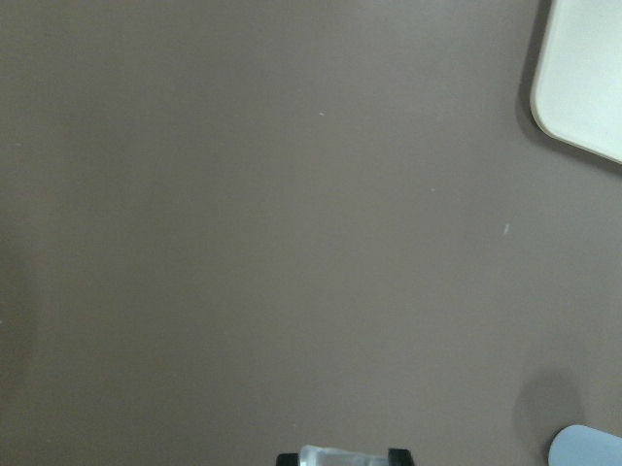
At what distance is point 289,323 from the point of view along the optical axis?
340 mm

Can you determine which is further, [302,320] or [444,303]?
[444,303]

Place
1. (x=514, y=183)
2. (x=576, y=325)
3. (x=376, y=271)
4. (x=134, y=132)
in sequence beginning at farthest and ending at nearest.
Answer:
1. (x=576, y=325)
2. (x=514, y=183)
3. (x=376, y=271)
4. (x=134, y=132)

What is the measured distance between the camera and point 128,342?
308mm

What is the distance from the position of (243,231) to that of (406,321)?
5.99 inches

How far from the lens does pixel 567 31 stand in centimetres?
40.1

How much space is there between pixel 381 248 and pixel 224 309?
13.1cm

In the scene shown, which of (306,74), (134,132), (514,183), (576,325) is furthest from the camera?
(576,325)

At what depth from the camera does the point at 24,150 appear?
0.940 ft

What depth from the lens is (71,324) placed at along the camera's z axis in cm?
29.7

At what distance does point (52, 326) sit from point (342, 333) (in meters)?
0.202

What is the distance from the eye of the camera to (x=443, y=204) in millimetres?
375

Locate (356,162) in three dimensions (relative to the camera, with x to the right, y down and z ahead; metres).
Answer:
(0.035, -0.057, 0.351)

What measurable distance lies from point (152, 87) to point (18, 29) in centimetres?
8.5

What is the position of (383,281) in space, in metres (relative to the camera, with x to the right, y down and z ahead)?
(0.057, 0.036, 0.361)

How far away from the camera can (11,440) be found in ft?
0.949

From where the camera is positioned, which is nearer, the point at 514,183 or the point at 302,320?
the point at 302,320

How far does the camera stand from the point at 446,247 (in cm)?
37.7

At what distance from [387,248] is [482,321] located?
0.112m

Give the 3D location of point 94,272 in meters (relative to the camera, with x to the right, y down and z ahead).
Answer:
(-0.144, 0.024, 0.300)

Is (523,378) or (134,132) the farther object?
(523,378)

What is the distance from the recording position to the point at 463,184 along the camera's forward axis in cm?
37.9

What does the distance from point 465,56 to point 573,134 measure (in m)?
0.127
